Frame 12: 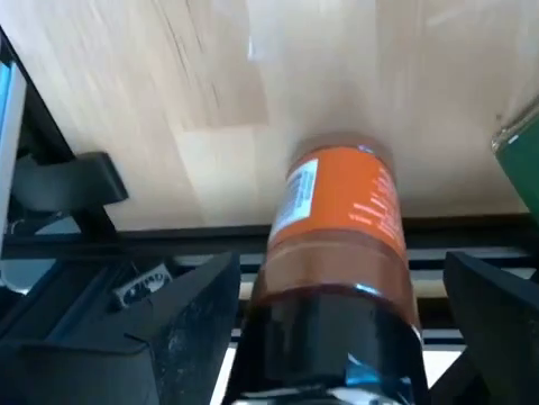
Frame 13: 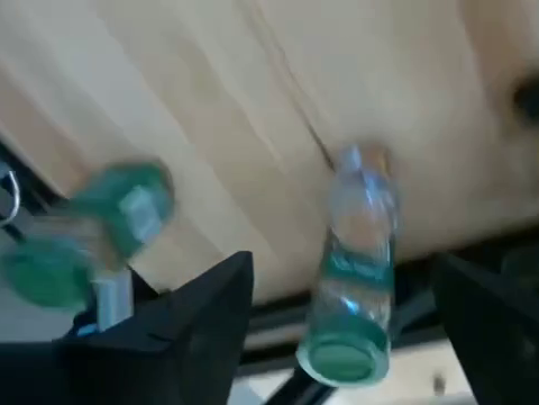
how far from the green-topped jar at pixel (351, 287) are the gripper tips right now ~83 millimeters
